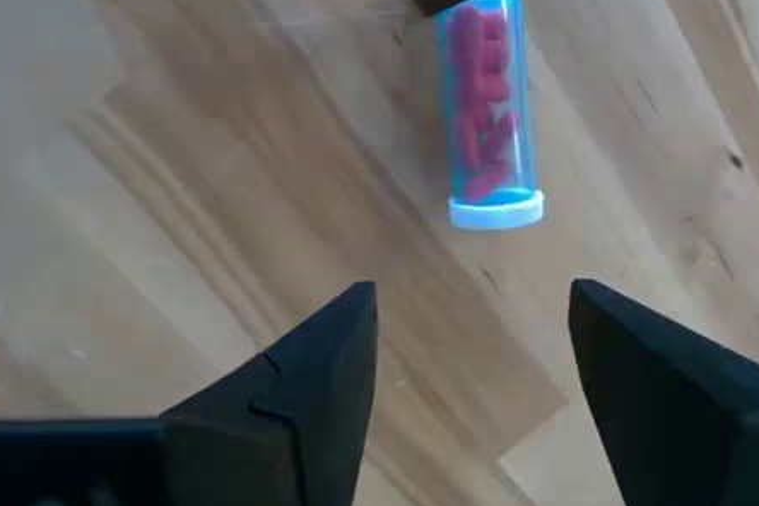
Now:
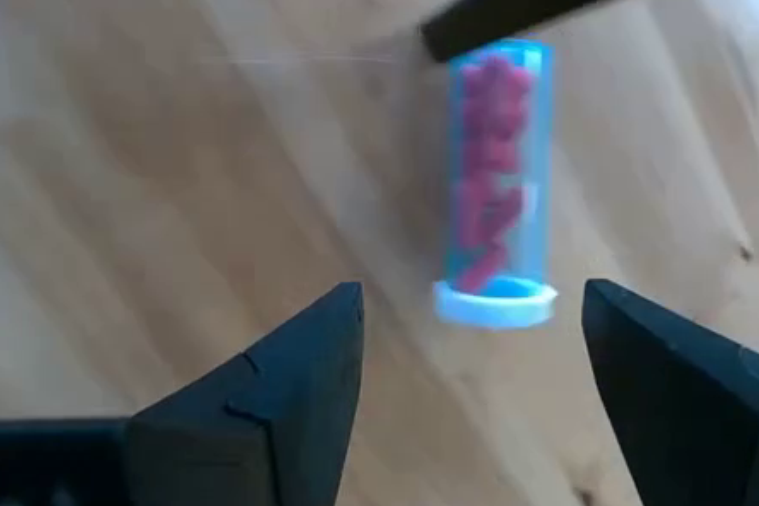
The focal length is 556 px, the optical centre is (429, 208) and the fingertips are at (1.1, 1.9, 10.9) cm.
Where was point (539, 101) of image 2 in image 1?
[517, 38]
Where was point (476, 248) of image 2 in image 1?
[477, 166]
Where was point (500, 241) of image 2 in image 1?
[503, 157]
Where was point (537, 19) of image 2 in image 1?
out of view
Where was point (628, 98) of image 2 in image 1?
[615, 18]
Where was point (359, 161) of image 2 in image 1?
[387, 98]
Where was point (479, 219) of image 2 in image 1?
[477, 143]
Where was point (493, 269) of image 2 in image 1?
[495, 180]
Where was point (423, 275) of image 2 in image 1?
[444, 190]
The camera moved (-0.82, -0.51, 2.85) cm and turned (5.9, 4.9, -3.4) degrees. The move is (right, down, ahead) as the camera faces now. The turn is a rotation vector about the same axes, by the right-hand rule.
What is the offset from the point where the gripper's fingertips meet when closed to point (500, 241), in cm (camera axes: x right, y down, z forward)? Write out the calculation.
Match in image 1: (503, 157)
Lens distortion: small
Corrected for the turn = (503, 157) rotated by (-5.9, -4.9, 3.4) degrees = (456, 218)
Shift in x = 456 − 500 = -44 px
Pixels from centre = 456 − 429 = 27 px
Depth = (focal length × move right − pixels from centre × move ahead) ÷ shift = (556 × (-0.82) − 27 × 2.85) ÷ (-44) = (-455.92 − 76.95) ÷ (-44) = -532.87 ÷ (-44) = 12.1 cm
Right of the camera = (x − centre x) × depth ÷ focal length = (500 − 429) × 12.1 ÷ 556 = 1.5 cm
Down from the camera = (y − centre y) × depth ÷ focal length = (241 − 208) × 12.1 ÷ 556 = 0.7 cm
Offset = (right, down, depth) − fingertips = (1.5, 0.7, 12.1) − (1.1, 1.9, 10.9) = (0.4, -1.2, 1.2) cm
Is that point where the fingertips would close? no
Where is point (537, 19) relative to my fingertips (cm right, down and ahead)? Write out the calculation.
Match in image 1: out of view, so can't triangulate
Estimated depth ≈ 9.0 cm
Right of the camera = (x − centre x) × depth ÷ focal length = (537 − 429) × 9.0 ÷ 556 = 1.7 cm
Down from the camera = (y − centre y) × depth ÷ focal length = (19 − 208) × 9.0 ÷ 556 = -3.1 cm
Offset = (right, down, depth) − fingertips = (1.7, -3.1, 9.0) − (1.1, 1.9, 10.9) = (0.6, -5.0, -1.9) cm
Is that point where the fingertips would close? no
